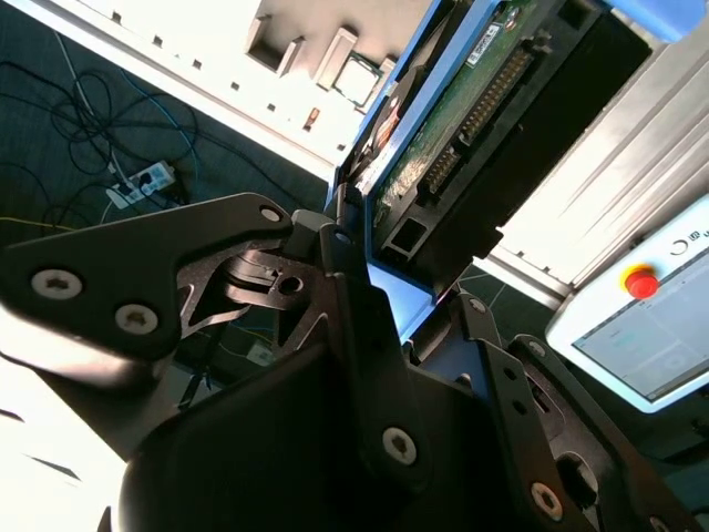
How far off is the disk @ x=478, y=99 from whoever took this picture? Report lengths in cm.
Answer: 11.3 cm
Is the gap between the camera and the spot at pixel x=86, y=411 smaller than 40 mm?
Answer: No
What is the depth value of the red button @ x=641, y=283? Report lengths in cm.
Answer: 45.5 cm
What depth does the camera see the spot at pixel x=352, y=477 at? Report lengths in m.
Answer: 0.064 m
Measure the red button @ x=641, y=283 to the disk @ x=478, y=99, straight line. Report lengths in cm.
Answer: 44.0 cm
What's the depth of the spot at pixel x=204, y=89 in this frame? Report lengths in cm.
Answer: 42.9 cm
